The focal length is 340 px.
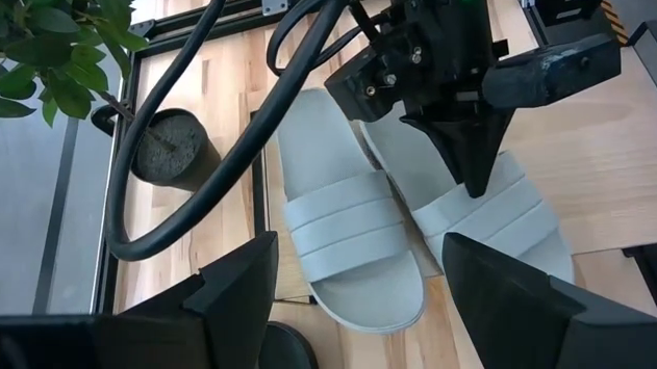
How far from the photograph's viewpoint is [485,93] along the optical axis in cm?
18.3

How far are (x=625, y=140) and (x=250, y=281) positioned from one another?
1.274ft

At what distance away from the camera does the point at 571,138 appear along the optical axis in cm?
32.7

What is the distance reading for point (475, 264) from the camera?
8.5 centimetres

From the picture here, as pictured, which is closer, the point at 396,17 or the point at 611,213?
the point at 396,17

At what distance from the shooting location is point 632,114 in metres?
0.32

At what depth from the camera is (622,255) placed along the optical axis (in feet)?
1.36

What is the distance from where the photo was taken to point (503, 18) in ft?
1.87

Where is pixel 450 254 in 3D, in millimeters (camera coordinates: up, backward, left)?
(-21, -101, -37)

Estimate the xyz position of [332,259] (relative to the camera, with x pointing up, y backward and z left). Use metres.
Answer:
(-0.062, -0.280, -0.003)

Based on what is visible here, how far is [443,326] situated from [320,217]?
0.26 metres

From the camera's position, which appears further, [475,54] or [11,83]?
[11,83]

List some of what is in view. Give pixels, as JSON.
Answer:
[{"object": "dark cable", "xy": [220, 184]}]

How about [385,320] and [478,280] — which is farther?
[385,320]

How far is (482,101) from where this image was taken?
0.694 ft

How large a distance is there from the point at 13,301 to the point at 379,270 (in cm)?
212.2

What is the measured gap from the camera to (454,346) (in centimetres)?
41.5

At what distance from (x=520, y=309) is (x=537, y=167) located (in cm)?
30.6
